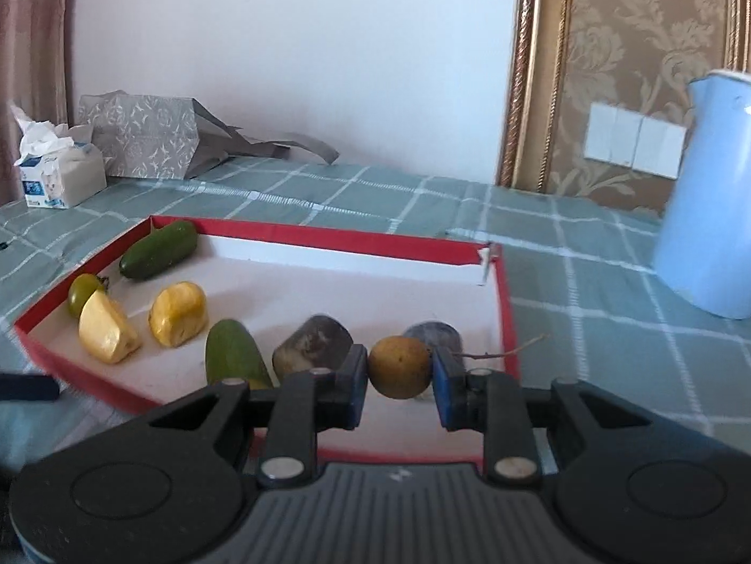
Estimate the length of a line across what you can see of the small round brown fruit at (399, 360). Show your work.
True size ≈ 2.1 cm
Edges: (399, 336), (399, 399)
Apparent size = 399 − 336 = 63 px
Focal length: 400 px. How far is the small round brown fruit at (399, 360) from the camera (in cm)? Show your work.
Distance = focal length × true size / apparent size = 400 × 2.1 / 63 = 13.3 cm
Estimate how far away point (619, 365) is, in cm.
24.5
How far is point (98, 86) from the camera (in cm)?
82.1
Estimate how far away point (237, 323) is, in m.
0.215
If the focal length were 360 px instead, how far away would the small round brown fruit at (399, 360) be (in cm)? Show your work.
Distance = focal length × true size / apparent size = 360 × 2.1 / 63 = 12.0 cm
